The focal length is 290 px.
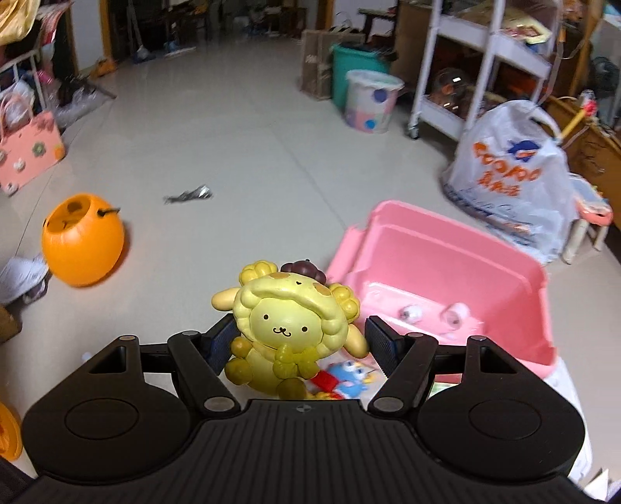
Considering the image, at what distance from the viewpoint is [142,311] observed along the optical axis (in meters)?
0.399

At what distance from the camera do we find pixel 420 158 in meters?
0.788

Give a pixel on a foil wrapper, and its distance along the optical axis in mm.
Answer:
(190, 194), 589 mm

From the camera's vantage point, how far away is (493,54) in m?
0.475

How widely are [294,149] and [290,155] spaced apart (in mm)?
33

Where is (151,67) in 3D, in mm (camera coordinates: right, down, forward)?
(-1220, -1482, 1712)

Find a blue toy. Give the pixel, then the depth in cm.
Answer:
(349, 378), 32.2 cm

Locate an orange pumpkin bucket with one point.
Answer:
[84, 242]

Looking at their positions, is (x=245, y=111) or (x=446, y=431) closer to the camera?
(x=446, y=431)

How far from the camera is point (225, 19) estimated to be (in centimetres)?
354.4

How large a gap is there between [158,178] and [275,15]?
12.406 ft

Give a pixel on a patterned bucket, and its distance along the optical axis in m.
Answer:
[373,101], 0.780 m

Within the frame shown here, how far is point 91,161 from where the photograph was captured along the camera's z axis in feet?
2.297

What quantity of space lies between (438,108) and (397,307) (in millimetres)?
659

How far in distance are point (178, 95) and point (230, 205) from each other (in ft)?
3.019

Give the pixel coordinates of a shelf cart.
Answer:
(481,66)

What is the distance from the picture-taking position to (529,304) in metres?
0.301

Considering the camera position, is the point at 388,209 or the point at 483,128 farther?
the point at 483,128

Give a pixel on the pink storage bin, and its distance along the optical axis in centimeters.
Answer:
(458, 252), 36.3 centimeters

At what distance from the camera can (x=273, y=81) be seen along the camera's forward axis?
123.3 centimetres

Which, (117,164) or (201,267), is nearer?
(201,267)

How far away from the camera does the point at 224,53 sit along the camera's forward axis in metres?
1.925

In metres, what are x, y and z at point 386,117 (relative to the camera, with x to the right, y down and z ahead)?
(0.269, -0.440, 0.838)
